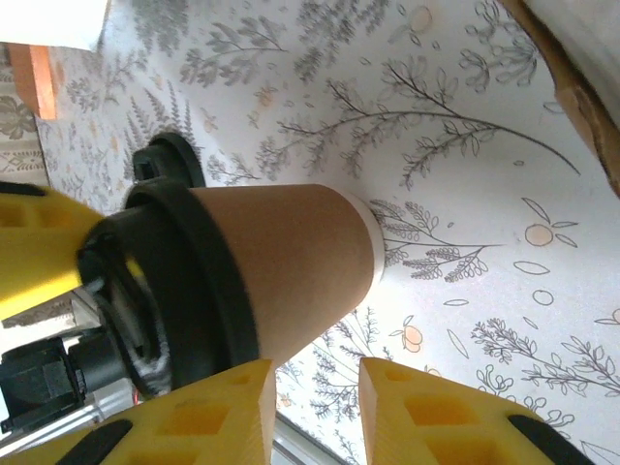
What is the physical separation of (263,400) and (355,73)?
14.1 centimetres

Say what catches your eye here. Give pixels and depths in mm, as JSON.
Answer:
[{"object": "beige paper cup", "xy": [291, 262], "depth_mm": 129}]

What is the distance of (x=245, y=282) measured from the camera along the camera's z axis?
0.362ft

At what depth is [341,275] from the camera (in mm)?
151

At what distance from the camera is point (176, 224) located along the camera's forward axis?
109mm

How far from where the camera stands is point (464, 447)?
5.9cm

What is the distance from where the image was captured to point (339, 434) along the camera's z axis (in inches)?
9.20

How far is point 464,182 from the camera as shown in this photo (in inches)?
5.66

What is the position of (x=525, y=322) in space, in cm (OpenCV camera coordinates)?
(7.9, 3.3, 14.0)

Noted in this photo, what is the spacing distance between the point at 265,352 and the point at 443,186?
0.093m

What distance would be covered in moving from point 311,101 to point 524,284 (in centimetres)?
12.5

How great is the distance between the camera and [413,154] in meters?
0.156

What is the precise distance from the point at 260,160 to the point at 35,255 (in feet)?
0.415

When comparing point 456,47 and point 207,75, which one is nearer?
point 456,47

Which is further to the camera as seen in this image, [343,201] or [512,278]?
[343,201]

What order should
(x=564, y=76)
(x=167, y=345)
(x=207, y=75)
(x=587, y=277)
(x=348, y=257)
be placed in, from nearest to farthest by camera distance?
1. (x=564, y=76)
2. (x=167, y=345)
3. (x=587, y=277)
4. (x=348, y=257)
5. (x=207, y=75)

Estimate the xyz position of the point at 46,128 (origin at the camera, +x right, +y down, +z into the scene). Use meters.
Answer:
(-0.395, -0.154, 0.555)

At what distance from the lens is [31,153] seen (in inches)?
25.46
